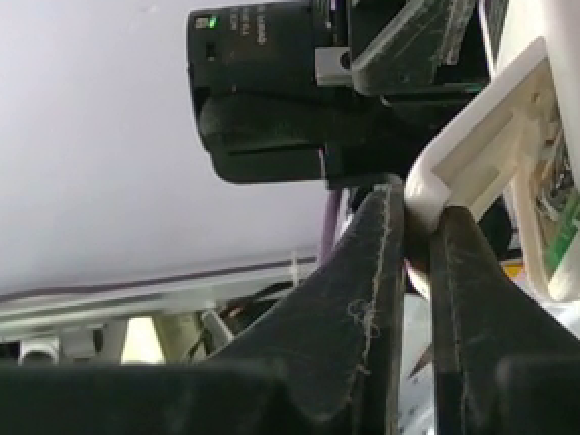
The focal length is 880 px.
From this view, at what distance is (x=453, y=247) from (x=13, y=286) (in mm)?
793

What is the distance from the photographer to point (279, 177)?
36.5cm

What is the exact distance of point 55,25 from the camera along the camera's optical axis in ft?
2.272

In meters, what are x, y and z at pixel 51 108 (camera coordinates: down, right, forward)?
(-0.090, -0.188, 0.740)

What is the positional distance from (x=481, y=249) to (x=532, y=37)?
45 mm

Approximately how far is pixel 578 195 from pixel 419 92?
113 mm

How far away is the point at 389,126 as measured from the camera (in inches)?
13.78

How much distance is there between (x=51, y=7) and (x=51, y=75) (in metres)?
0.060

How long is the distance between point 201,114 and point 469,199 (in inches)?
8.11

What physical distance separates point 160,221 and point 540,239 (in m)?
0.690

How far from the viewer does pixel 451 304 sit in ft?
0.314

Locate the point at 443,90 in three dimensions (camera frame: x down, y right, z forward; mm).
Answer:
(-35, 42, 236)

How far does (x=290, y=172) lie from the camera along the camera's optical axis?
36.3cm

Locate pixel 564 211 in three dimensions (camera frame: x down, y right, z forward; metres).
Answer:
(-0.001, 0.043, 0.132)

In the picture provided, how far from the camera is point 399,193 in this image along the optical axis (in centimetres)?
14.6

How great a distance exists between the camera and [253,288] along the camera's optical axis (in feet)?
2.722

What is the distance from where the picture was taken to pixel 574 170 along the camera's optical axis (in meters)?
0.125

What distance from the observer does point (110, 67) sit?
71.6 centimetres
